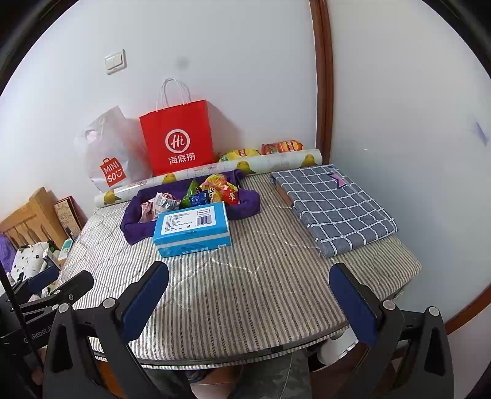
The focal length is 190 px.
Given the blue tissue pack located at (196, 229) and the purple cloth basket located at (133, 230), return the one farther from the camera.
The purple cloth basket

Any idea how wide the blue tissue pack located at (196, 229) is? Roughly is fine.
9 centimetres

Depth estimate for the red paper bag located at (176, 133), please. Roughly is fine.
55 centimetres

